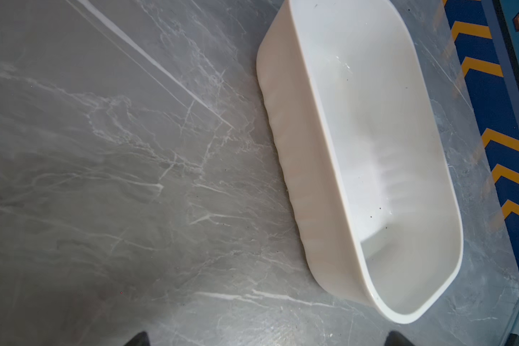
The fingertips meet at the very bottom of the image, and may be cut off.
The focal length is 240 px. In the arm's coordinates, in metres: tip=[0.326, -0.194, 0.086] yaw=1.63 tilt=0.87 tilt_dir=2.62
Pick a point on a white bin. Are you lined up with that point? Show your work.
White bin: pixel (343, 86)
Where the gripper would land if it went straight down: (212, 316)
Error right in the picture ≈ 0.135 m
Error up in the picture ≈ 0.210 m
Picture right, in the arm's axes = (cos(yaw), sin(yaw)) = (cos(1.63), sin(1.63)) = (-0.059, 0.998)
Picture up, in the arm's axes = (-sin(yaw), cos(yaw)) = (-0.998, -0.059)
Move = error right × picture right + error up × picture up = 0.135 × (-0.059, 0.998) + 0.210 × (-0.998, -0.059) = (-0.218, 0.122) m
New position = tip + move = (0.326, -0.194) + (-0.218, 0.122) = (0.108, -0.072) m
Distance to move = √((-0.218)² + 0.122²) = 0.250 m
Lined up (within 0.02 m)? 0.250 ≥ 0.02, so no
